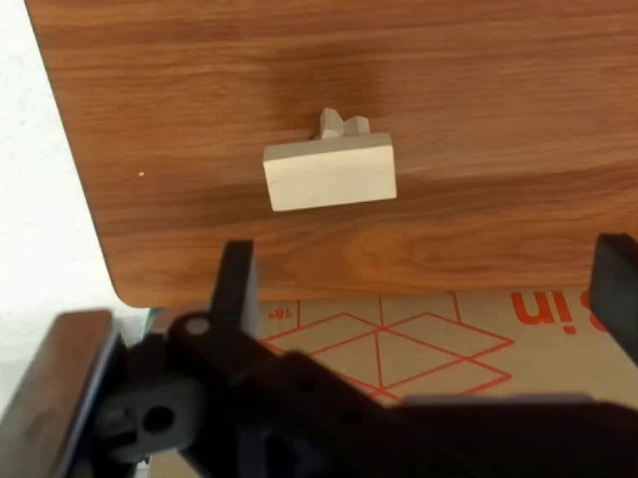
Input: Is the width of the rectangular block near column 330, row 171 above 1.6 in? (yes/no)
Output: No.
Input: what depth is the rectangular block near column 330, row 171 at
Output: 28.1 cm.
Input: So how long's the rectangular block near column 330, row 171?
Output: 5.8 cm.
